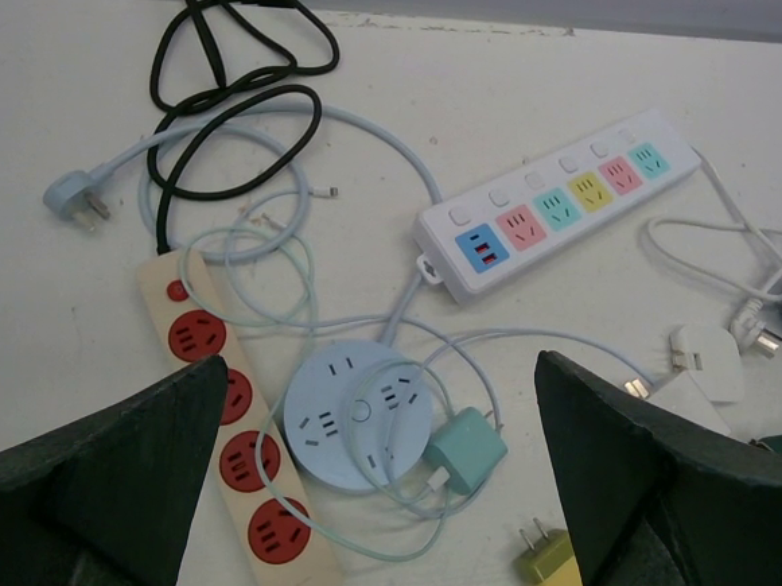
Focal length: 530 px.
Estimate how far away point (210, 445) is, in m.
0.135
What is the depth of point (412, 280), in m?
0.423
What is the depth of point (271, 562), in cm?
30.4
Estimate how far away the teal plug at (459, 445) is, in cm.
35.3
